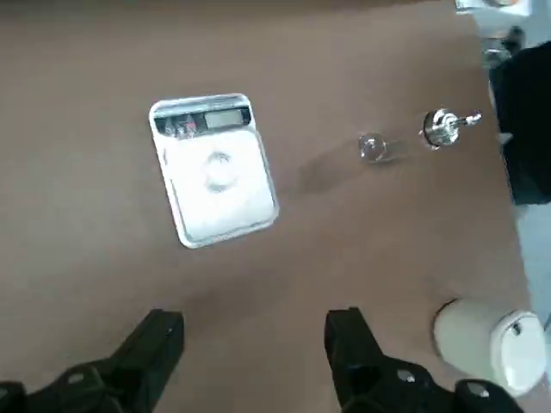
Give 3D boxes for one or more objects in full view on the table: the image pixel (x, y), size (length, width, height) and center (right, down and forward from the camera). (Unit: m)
- silver digital scale: [212, 156]; [0.208, 0.150, 0.022]; [-0.088, -0.057, 0.491] m

